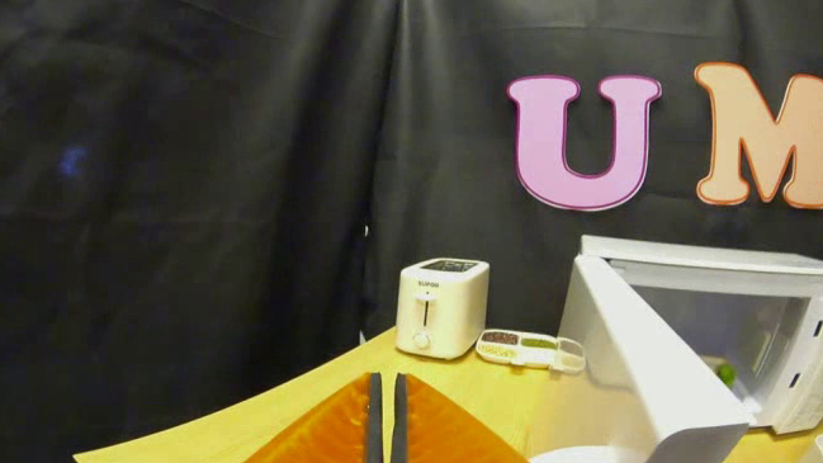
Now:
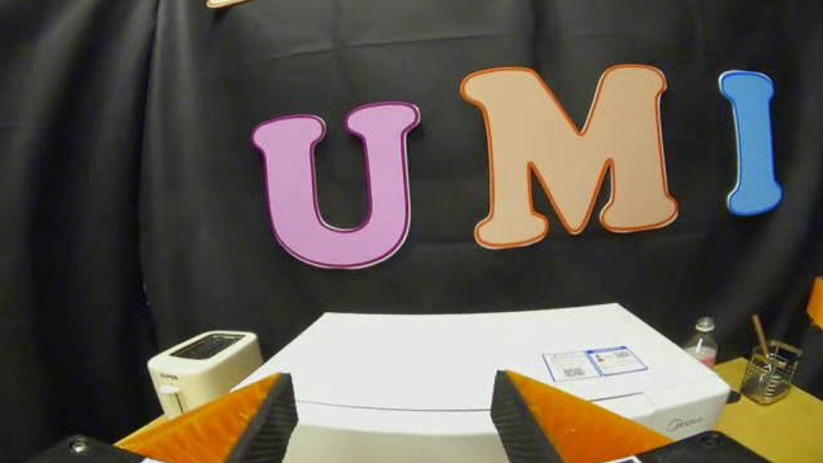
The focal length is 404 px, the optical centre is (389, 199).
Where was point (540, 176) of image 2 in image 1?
[747, 151]
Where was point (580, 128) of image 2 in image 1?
[775, 118]
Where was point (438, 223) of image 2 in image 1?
[664, 179]
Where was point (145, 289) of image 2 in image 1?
[373, 214]
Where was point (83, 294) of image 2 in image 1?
[319, 208]
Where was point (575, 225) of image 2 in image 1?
[766, 194]
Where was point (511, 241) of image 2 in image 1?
[723, 199]
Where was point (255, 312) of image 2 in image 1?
[479, 245]
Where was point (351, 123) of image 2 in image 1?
[604, 88]
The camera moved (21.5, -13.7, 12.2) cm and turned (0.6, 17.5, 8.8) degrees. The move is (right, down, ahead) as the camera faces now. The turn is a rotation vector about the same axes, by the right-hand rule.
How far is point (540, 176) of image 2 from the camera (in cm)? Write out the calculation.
Match in image 1: (747, 151)
Lens distortion: too large to triangulate
Depth ≈ 56.3 cm
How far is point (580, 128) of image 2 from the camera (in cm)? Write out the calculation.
Match in image 1: (775, 118)
Lens distortion: too large to triangulate
Depth ≈ 55.3 cm
